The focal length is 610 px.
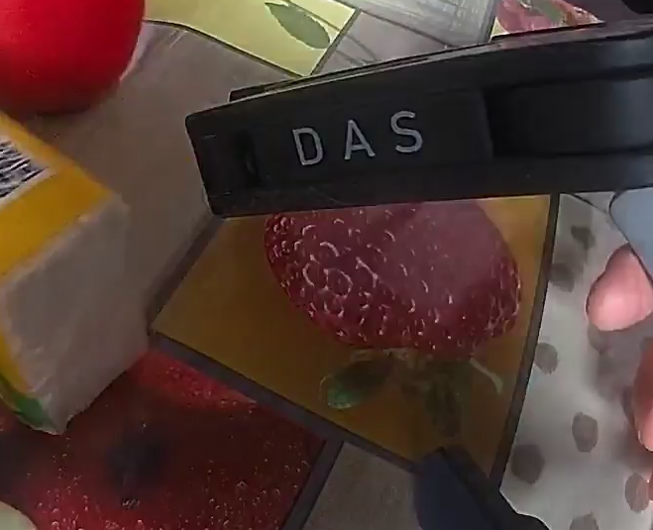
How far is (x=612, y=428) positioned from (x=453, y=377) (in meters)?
0.05

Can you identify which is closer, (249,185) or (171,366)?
(249,185)

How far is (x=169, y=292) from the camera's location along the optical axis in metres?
0.13

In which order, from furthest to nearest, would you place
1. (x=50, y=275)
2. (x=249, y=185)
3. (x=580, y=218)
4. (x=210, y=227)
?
(x=580, y=218) → (x=210, y=227) → (x=249, y=185) → (x=50, y=275)

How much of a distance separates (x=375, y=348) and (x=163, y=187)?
66 millimetres

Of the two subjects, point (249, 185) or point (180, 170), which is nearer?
point (249, 185)

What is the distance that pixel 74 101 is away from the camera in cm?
15.1

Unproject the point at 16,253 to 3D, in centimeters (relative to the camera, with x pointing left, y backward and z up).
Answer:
(3.9, -7.0, 0.2)

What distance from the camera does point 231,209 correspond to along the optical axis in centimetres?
9.9

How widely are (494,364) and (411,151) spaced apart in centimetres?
7.3

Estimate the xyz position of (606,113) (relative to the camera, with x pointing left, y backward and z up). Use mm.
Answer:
(-35, -68, 18)

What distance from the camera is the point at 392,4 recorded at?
22.5cm

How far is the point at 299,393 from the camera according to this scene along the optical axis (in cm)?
12.4

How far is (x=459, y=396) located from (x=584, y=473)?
0.119 ft

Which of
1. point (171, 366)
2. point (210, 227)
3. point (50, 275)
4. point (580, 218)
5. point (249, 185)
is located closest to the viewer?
point (50, 275)

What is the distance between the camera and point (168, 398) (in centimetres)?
11.7

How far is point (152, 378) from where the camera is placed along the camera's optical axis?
0.12 metres

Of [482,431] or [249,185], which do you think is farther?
[482,431]

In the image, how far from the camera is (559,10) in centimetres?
24.9

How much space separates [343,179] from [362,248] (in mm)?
63

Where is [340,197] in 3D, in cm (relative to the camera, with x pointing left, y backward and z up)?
(-0.2, -9.1, 1.0)

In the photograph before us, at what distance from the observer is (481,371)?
13.7 cm

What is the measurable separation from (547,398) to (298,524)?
0.219ft
